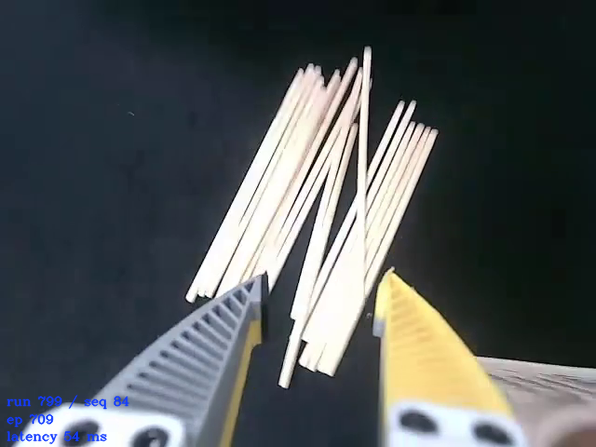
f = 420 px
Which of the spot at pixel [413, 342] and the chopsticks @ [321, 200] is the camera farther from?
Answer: The chopsticks @ [321, 200] is the farther one.
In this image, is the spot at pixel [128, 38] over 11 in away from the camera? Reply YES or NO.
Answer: YES
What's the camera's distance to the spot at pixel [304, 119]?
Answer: Maybe 12.5 in.
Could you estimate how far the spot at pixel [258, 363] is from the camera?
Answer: Roughly 11.2 in.
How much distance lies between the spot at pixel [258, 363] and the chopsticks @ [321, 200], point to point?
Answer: It's about 4.7 in.
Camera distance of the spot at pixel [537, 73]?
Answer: That's 12.6 in.
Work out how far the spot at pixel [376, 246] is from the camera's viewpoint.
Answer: Somewhere near 11.6 in.
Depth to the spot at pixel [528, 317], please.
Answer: Looks like 11.2 in.
